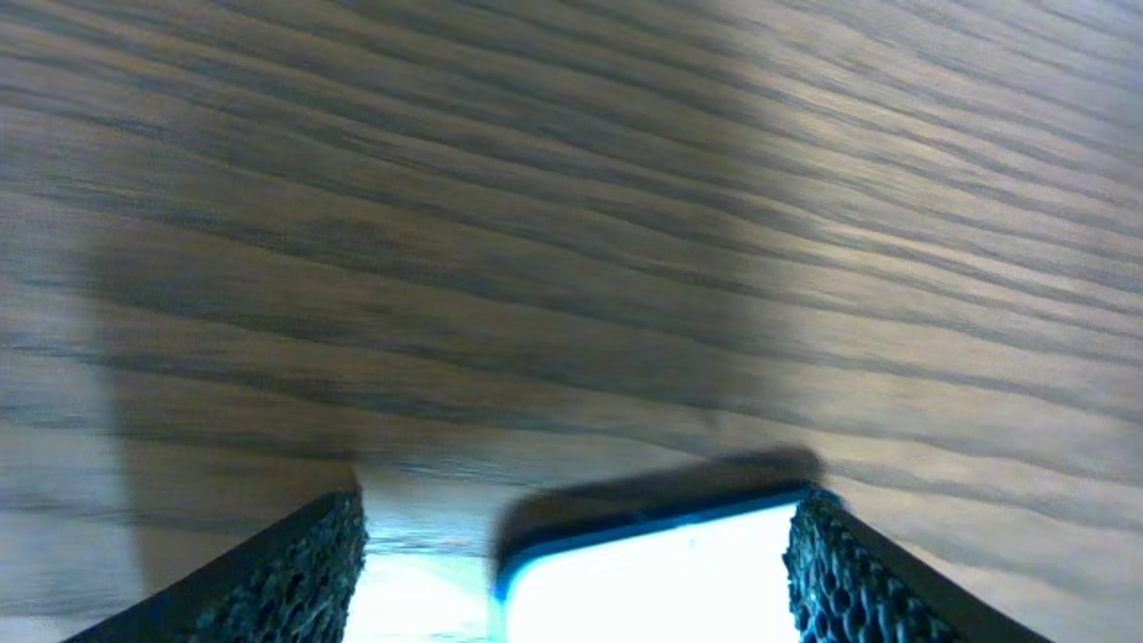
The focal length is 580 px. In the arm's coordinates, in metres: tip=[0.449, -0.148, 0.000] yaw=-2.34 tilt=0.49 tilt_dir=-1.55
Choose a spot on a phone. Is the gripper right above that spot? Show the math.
Phone: pixel (672, 574)
Where the gripper would land: (549, 501)
Error right in the picture: about 0.022 m
Error up in the picture: about -0.015 m
Picture right, in the arm's axes = (cos(yaw), sin(yaw)) = (cos(-2.34), sin(-2.34)) = (-0.696, -0.718)
Picture up, in the arm's axes = (-sin(yaw), cos(yaw)) = (0.718, -0.696)
Move = error right * picture right + error up * picture up = 0.022 * (-0.696, -0.718) + (-0.015) * (0.718, -0.696) = (-0.026, -0.005) m
Goal = tip + move = (0.449, -0.148) + (-0.026, -0.005) = (0.423, -0.153) m
Length of the move = sqrt((-0.026)^2 + (-0.005)^2) = 0.026 m
Lined up (within 0.02 m)? 0.026 >= 0.02, so no
